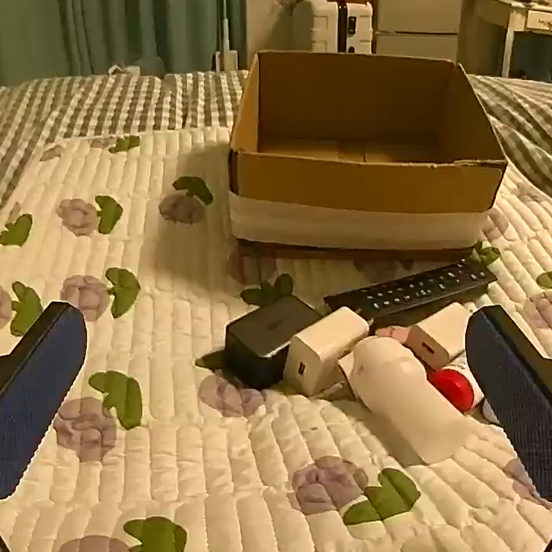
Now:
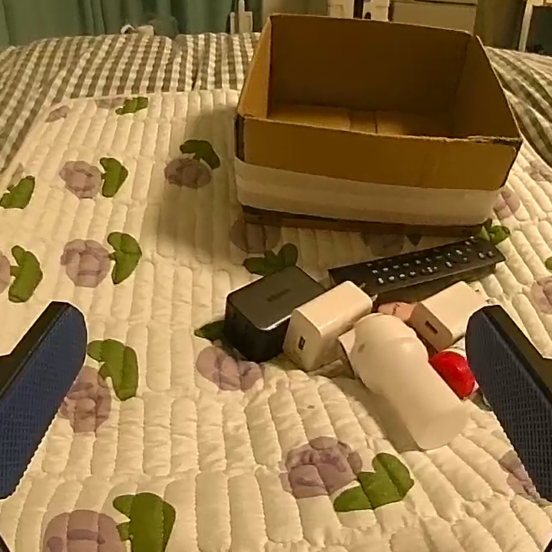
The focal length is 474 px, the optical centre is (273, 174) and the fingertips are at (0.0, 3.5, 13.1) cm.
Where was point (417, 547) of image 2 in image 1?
out of view
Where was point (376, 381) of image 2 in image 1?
[376, 401]
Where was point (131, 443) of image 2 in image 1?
[138, 470]
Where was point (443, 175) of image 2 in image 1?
[432, 200]
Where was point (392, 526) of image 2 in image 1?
[402, 535]
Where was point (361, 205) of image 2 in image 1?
[353, 233]
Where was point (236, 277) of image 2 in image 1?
[234, 308]
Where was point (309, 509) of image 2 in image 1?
[319, 524]
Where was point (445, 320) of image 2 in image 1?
[441, 340]
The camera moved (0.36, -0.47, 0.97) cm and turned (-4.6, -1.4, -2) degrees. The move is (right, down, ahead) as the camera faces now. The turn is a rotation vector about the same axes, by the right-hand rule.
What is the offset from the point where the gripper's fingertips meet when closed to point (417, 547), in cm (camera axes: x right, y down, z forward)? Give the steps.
Same point in image 1: out of view, so can't triangulate
Depth ≈ 14.1 cm
Right of the camera ≈ 5.8 cm
Down from the camera ≈ 15.2 cm
Offset = (right, down, depth) − fingertips = (5.8, 15.2, 14.1) − (0.0, 3.5, 13.1) = (5.8, 11.7, 1.0) cm
Between the fingers? no
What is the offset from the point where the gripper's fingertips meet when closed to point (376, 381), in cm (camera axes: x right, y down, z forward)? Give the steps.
Same point in image 1: (376, 401)
Lens distortion: too large to triangulate
Depth ≈ 25.5 cm
Right of the camera ≈ 6.0 cm
Down from the camera ≈ 12.2 cm
Offset = (right, down, depth) − fingertips = (6.0, 12.2, 25.5) − (0.0, 3.5, 13.1) = (6.0, 8.7, 12.4) cm
Between the fingers? no
